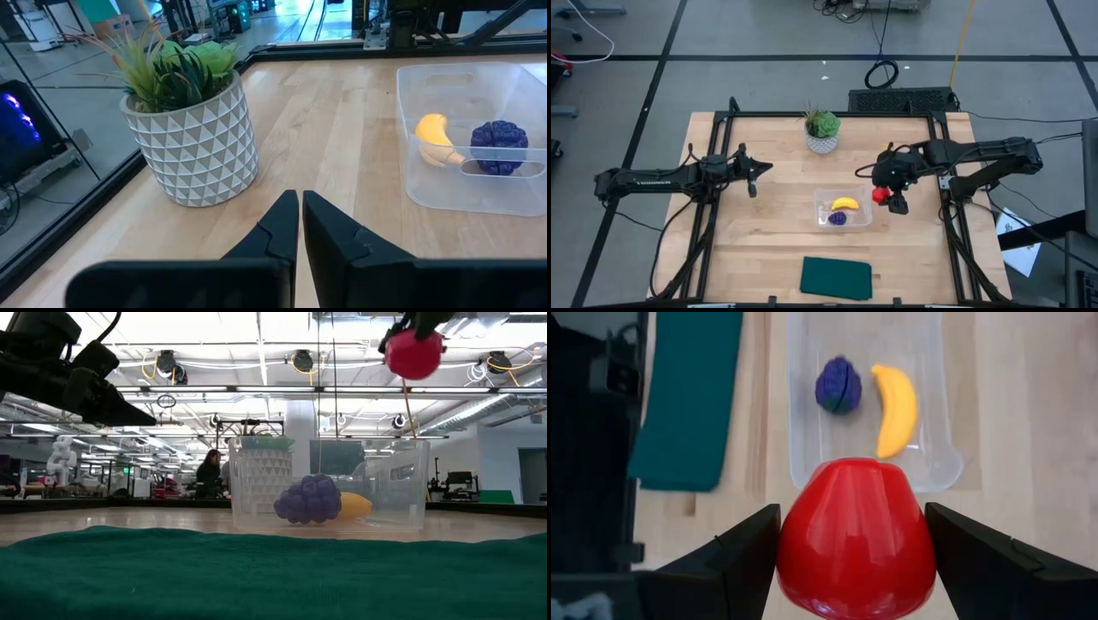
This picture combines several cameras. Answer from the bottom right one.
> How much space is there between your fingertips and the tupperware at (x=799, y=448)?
About 0.220 m
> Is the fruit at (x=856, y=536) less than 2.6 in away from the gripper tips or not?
Yep
